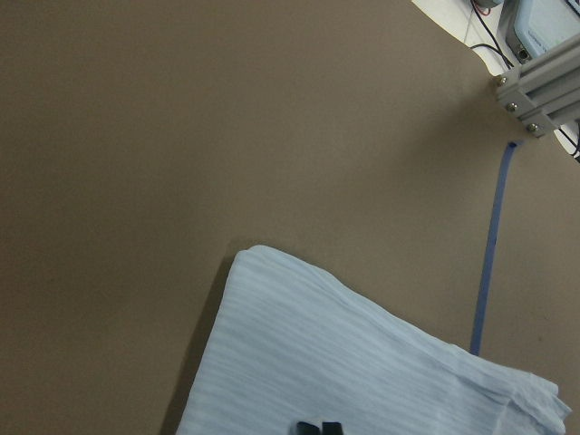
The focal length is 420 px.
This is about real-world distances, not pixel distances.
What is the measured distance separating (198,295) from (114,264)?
4.4 cm

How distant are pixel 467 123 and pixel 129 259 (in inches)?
11.90

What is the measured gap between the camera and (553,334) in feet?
1.157

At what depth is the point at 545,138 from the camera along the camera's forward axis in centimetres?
42.4

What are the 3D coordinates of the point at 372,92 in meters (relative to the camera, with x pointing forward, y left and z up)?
(0.320, -0.062, 0.096)

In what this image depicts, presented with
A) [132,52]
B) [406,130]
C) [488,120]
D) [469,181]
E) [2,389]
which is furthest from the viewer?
[488,120]

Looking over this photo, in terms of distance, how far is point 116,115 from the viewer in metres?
0.219

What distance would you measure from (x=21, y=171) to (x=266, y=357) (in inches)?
5.85

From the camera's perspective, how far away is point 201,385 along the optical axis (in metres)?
0.204

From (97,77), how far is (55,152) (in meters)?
0.048

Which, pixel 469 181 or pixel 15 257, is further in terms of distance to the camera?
pixel 469 181

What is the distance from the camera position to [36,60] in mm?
206

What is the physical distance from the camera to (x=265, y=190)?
25.2 centimetres

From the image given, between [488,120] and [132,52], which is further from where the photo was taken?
[488,120]

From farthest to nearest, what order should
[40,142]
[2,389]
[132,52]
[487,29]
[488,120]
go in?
[487,29] → [488,120] → [132,52] → [40,142] → [2,389]

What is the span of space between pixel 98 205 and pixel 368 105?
202 mm

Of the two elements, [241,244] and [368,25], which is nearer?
[241,244]

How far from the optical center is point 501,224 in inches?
14.04

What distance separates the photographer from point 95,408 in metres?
0.183

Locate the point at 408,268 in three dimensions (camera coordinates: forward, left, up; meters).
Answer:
(0.292, -0.082, -0.034)

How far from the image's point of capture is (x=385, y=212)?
0.295 metres

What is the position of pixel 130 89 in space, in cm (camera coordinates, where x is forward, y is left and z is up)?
(22.7, 8.6, 7.0)

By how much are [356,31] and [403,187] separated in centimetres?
12.8
